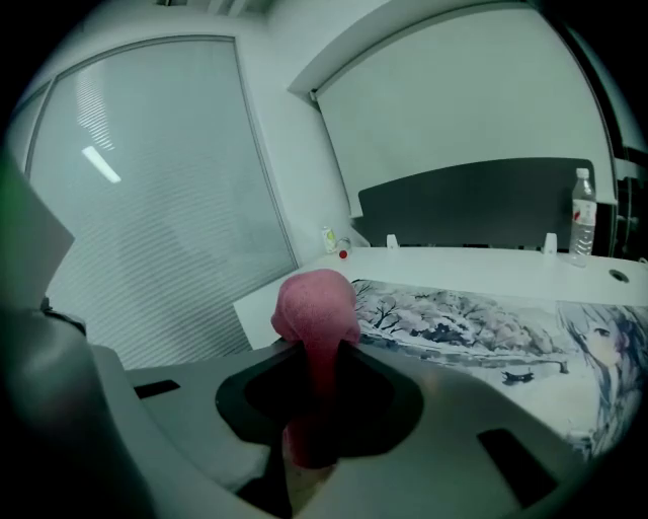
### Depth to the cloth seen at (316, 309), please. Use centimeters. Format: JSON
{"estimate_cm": 11}

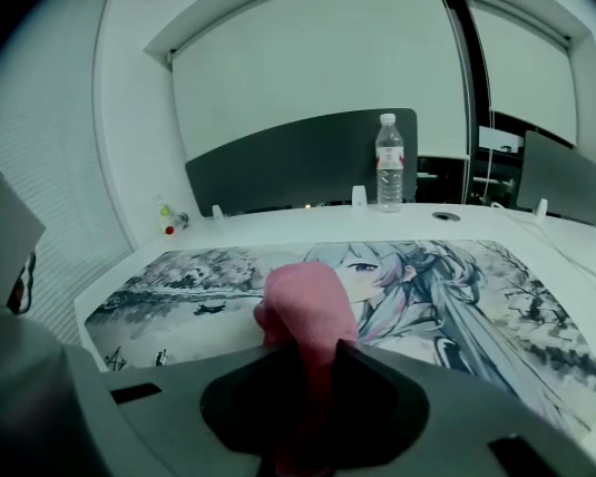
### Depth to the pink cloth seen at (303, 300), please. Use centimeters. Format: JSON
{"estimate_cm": 10}

